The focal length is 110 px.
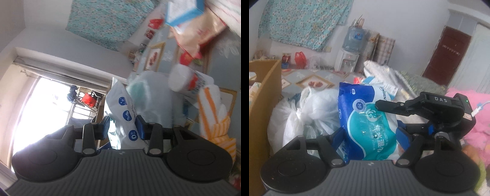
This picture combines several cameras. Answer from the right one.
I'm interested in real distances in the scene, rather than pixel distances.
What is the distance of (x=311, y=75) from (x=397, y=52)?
6.409 feet

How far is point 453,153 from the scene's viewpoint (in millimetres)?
60

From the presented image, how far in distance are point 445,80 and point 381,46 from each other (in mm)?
1739

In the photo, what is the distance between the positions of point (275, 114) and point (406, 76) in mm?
668

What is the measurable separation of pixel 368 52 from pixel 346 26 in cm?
56.6

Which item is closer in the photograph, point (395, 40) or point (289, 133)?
point (289, 133)

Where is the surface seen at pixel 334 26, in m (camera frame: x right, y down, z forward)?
(-0.529, -1.157, 1.343)

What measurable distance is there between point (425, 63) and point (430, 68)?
19.8cm

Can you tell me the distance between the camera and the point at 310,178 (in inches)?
1.74

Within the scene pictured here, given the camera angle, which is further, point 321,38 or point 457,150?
point 321,38

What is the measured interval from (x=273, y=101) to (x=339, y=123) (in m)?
0.20

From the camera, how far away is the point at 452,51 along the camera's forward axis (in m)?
1.95

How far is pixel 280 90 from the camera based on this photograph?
271mm

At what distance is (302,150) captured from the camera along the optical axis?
68 mm

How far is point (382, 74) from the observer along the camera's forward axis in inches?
20.89

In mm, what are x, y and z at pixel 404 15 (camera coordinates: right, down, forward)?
(624, -1614, 1525)

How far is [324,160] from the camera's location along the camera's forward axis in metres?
0.07

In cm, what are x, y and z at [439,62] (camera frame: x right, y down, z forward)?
(171.0, -102.9, 231.1)

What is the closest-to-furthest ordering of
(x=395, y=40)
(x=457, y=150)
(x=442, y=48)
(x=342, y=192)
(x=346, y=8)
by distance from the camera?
(x=342, y=192)
(x=457, y=150)
(x=346, y=8)
(x=395, y=40)
(x=442, y=48)

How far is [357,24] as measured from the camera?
4.331 feet

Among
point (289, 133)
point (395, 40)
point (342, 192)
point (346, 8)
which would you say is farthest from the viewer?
point (395, 40)

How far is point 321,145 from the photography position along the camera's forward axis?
0.255ft
